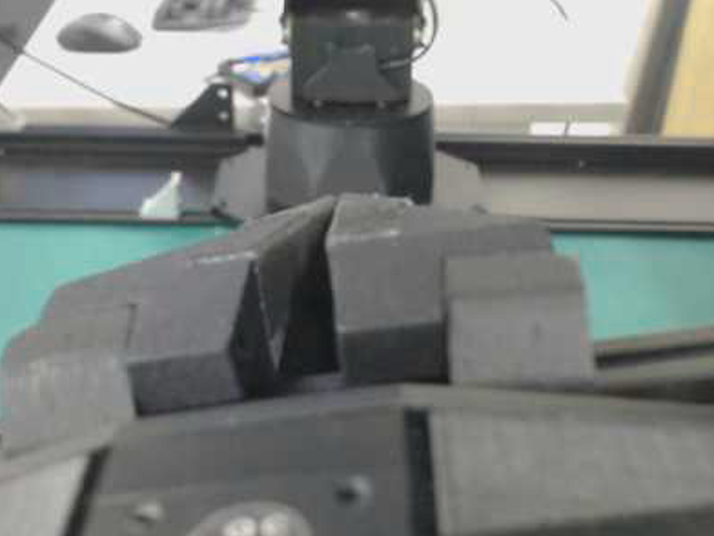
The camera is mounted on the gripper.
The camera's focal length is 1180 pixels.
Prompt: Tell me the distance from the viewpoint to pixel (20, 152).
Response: 35.3 inches.

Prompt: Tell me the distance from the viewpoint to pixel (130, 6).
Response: 48.7 inches.

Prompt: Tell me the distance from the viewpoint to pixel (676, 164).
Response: 35.8 inches.

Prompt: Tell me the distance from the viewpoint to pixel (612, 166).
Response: 35.6 inches.

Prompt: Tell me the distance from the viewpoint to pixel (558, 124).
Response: 41.5 inches.

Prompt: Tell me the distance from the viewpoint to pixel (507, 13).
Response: 49.9 inches.

